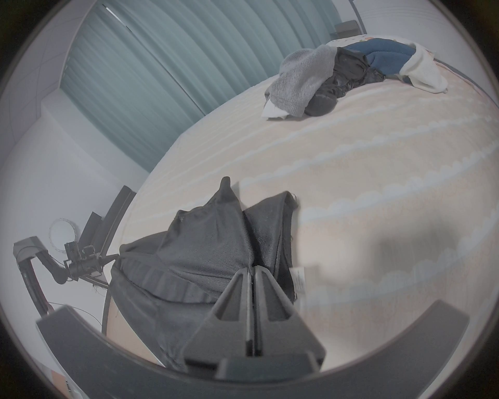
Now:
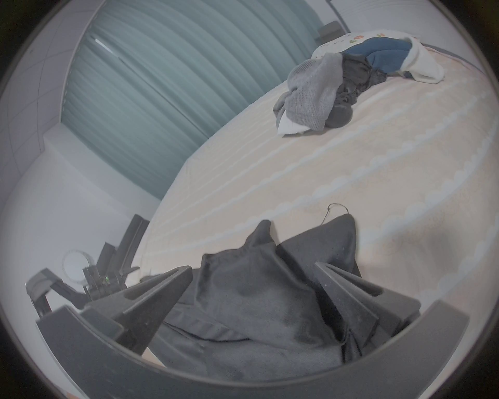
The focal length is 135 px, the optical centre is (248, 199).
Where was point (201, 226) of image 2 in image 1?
[178, 196]
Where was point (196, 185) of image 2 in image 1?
[183, 159]
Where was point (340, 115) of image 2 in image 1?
[321, 105]
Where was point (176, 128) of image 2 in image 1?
[174, 102]
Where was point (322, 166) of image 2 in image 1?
[290, 149]
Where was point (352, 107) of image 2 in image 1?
[338, 99]
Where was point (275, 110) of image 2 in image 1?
[266, 94]
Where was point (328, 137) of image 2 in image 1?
[304, 123]
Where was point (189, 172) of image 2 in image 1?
[180, 147]
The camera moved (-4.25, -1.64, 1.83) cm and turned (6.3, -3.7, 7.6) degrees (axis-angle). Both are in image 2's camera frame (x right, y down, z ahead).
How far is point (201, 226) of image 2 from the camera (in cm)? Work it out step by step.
Match in image 1: (178, 196)
Lens distortion: too large to triangulate
Estimated depth ≈ 32.2 cm
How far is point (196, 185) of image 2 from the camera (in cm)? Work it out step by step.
Match in image 1: (183, 159)
Lens distortion: too large to triangulate
Estimated depth ≈ 54.9 cm
